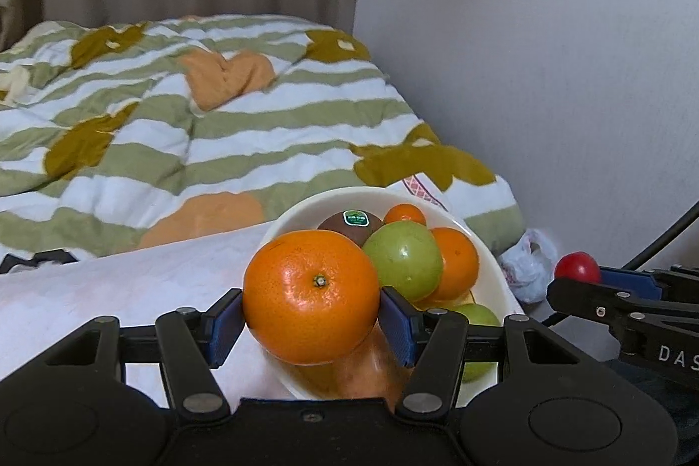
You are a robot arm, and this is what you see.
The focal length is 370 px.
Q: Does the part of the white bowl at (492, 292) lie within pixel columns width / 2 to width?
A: Yes.
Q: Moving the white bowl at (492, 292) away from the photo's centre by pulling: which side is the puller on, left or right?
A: Right.
